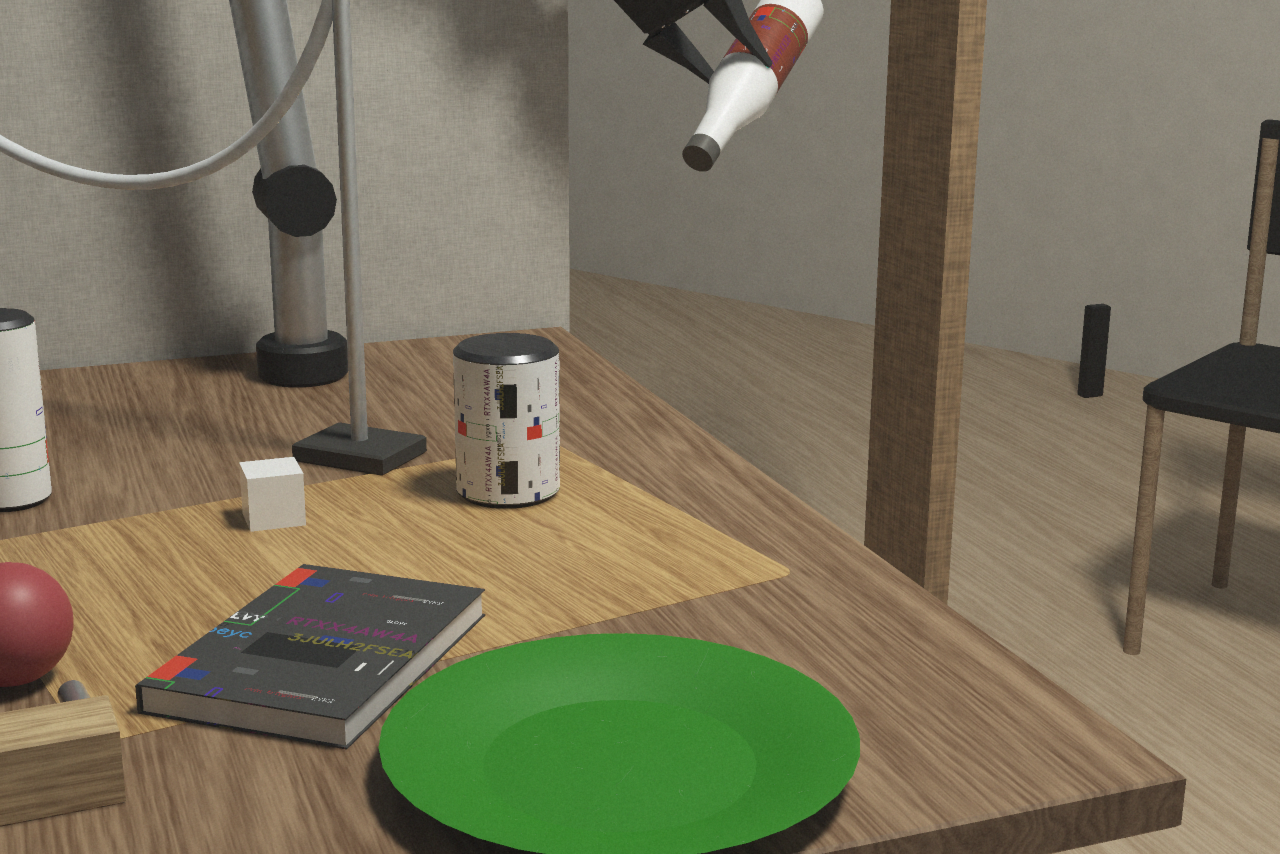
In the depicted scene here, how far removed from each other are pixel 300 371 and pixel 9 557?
1.359 ft

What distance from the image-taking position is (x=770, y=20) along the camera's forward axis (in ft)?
5.285

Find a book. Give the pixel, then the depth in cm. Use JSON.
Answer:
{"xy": [314, 655], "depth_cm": 93.4}

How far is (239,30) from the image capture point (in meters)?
1.418

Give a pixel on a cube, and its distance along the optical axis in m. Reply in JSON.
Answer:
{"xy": [272, 494], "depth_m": 1.158}

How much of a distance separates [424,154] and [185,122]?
0.220 m

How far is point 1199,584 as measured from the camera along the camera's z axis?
3185 mm

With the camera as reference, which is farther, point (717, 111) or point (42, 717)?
point (717, 111)

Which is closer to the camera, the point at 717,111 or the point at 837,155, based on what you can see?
the point at 717,111

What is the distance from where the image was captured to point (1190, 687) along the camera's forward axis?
9.091ft

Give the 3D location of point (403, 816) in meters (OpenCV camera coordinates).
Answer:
(-0.111, 0.182, 0.807)

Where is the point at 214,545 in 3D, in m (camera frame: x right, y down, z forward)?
(-0.280, 0.078, 1.135)

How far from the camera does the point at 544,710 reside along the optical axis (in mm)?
903

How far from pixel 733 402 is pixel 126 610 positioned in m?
3.309

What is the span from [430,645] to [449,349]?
2.280ft

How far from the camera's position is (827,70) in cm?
497.3

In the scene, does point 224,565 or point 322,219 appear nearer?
point 224,565

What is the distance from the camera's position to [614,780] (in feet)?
2.731

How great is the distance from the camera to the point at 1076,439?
402.4 cm
